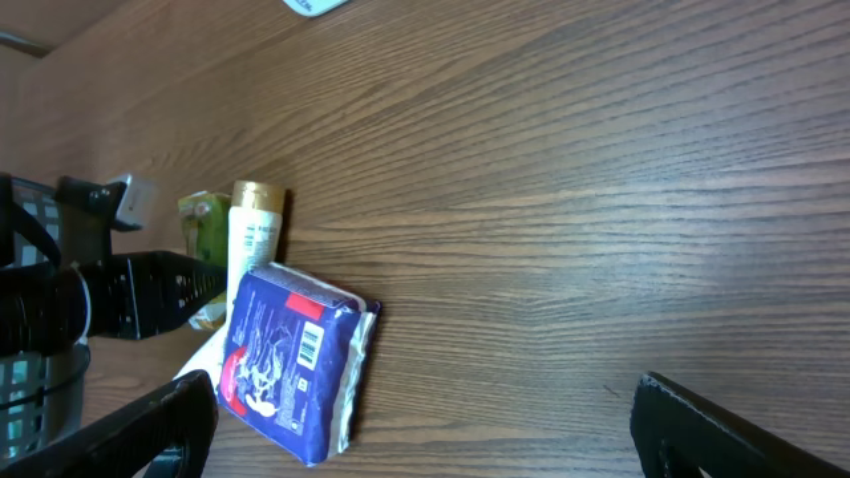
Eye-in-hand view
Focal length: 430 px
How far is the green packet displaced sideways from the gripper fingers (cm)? Estimate: 21.7 cm left.
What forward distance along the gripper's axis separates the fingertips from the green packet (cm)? 32.8 cm or so.
